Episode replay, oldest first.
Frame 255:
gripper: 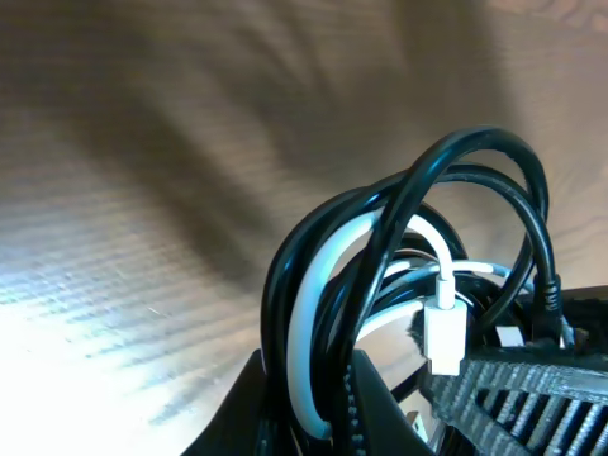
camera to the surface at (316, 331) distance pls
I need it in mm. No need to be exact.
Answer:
approx. 85mm
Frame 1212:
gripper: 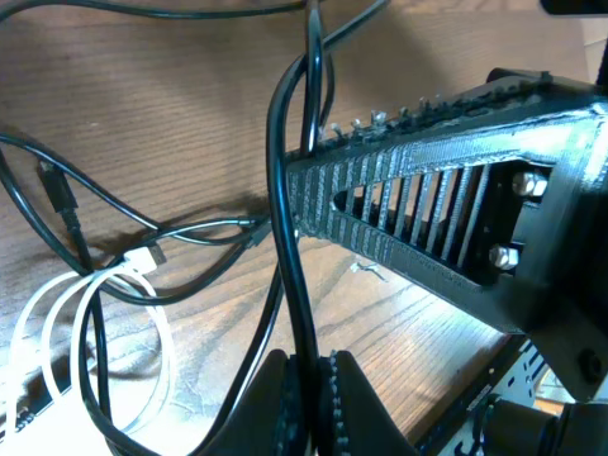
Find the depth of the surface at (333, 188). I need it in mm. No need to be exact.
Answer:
approx. 106mm
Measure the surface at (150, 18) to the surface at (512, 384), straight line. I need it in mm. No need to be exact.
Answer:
approx. 487mm
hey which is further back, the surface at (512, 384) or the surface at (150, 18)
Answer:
the surface at (512, 384)
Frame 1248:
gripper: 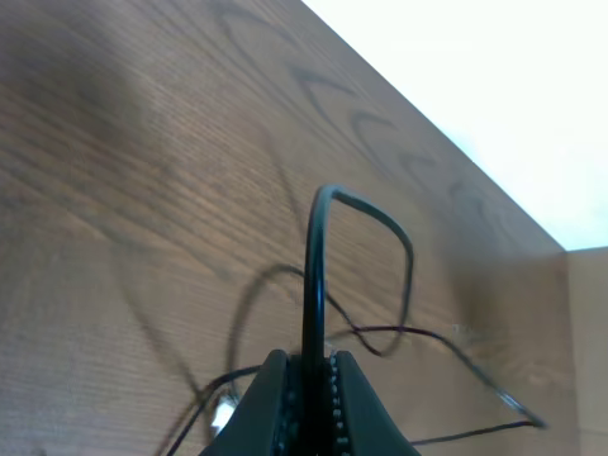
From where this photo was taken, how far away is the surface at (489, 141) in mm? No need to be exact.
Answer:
approx. 678mm
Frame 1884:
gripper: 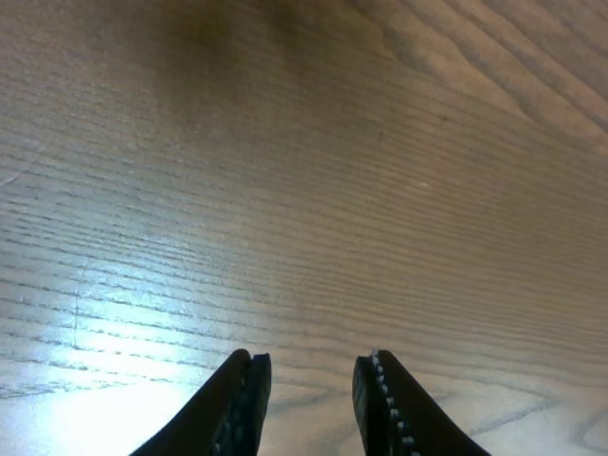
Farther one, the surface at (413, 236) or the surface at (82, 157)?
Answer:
the surface at (413, 236)
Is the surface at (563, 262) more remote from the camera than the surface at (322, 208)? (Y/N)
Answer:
Y
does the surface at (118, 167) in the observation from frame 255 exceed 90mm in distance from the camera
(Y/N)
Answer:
Y
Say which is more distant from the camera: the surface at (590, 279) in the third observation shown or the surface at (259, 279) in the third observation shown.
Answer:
the surface at (590, 279) in the third observation shown
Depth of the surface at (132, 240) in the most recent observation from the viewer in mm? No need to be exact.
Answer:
approx. 180mm
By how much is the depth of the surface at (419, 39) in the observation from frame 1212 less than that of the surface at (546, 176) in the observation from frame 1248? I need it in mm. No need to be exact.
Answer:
338mm
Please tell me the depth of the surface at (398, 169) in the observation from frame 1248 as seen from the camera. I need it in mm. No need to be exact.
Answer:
approx. 568mm
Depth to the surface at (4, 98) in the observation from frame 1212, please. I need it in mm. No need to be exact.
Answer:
approx. 201mm
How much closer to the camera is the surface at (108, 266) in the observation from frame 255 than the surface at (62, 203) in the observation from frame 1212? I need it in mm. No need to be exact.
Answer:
55mm
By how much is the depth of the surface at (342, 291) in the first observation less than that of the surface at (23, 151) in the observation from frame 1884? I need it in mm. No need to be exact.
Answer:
70mm
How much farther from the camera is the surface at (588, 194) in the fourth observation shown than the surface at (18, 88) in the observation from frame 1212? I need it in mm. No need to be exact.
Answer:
62mm
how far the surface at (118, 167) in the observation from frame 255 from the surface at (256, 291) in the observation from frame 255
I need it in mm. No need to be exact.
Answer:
approx. 87mm
